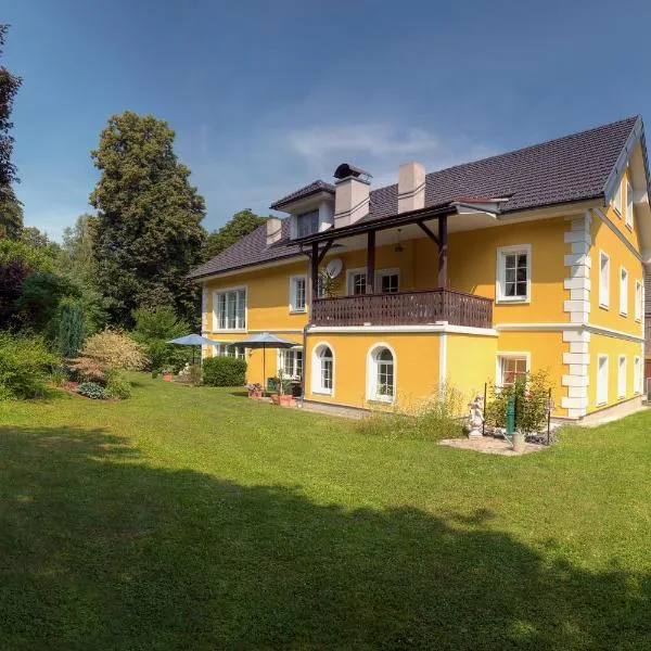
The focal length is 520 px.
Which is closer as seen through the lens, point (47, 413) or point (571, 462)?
point (571, 462)

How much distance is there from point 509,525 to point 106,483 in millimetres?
4870

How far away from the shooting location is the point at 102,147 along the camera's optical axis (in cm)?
3275

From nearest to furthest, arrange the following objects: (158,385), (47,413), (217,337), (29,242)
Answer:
(47,413) < (158,385) < (217,337) < (29,242)

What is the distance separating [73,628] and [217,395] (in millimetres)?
15314

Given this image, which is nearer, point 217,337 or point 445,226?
point 445,226

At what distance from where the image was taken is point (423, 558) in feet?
15.6

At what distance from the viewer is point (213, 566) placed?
4.37m

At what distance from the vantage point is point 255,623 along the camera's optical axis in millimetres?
3559

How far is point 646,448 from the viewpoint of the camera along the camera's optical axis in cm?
1052

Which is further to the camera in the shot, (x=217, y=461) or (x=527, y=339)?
(x=527, y=339)

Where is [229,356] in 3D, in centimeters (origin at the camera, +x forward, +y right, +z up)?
(2348, -435, -140)

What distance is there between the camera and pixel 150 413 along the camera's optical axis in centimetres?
1272

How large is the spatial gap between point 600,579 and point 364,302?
1065 cm

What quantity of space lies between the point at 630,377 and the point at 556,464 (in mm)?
13102

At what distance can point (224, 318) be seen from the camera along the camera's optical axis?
2645cm

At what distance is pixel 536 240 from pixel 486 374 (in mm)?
3844

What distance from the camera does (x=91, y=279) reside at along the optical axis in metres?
33.8

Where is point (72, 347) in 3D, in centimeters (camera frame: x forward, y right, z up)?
(1594, -780, -68)

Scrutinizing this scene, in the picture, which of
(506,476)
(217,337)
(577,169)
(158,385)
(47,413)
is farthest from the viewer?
(217,337)

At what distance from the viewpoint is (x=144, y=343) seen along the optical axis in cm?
2756

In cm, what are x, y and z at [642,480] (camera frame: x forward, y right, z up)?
(788, 483, -235)

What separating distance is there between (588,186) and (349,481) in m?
9.94
